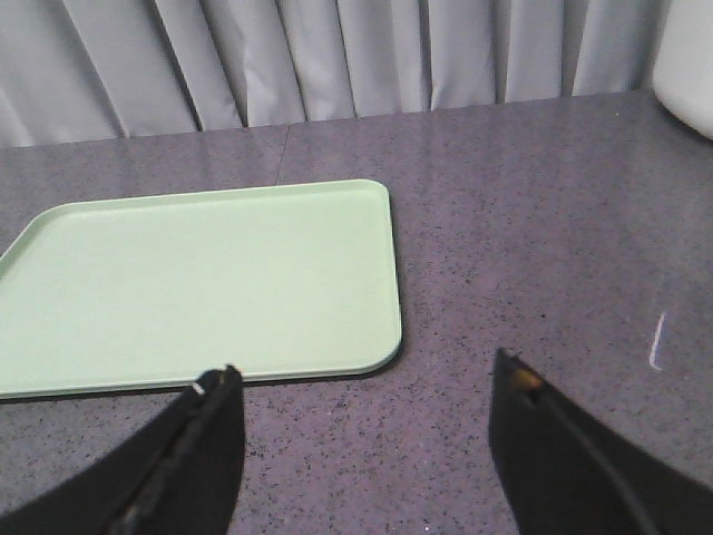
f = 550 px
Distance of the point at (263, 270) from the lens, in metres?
Looks like 0.489 m.
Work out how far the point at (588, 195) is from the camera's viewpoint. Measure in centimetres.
Somewhere near 54.2 cm.
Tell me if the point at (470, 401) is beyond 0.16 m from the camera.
Yes.
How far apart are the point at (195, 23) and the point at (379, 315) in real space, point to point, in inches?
Around 18.7 in, point to point.
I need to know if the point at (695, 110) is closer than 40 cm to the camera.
No.
